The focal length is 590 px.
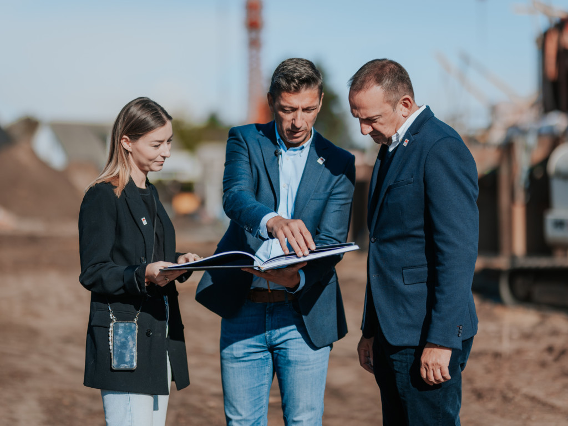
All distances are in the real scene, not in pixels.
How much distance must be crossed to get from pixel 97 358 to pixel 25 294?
36.1ft

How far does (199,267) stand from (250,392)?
0.84 meters

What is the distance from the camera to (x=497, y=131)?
23.0 metres

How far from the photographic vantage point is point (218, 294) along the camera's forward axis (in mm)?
3016

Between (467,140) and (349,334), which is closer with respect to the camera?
(349,334)

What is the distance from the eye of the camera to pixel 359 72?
8.82 feet

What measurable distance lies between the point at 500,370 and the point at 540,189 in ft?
24.3

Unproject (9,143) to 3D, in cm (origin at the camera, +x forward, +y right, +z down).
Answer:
(4866, -2247, -570)

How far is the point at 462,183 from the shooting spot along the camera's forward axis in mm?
2500

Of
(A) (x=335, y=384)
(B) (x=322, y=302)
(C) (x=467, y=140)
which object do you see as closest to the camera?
(B) (x=322, y=302)

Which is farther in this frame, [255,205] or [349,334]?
[349,334]

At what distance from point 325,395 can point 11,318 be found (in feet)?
21.5

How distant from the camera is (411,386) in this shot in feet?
8.55

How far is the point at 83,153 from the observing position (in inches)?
2611

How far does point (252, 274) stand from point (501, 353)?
619cm

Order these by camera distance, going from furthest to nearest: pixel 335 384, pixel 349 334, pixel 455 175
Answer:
pixel 349 334, pixel 335 384, pixel 455 175

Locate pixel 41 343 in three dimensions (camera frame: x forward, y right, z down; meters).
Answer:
(8.68, -3.54, 1.91)

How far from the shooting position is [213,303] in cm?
304

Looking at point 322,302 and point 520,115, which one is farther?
point 520,115

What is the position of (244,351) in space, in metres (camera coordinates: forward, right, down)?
(2.98, -0.20, 0.69)

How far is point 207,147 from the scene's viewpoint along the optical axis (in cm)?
4534

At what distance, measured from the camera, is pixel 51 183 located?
132ft

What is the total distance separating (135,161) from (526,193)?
40.3ft
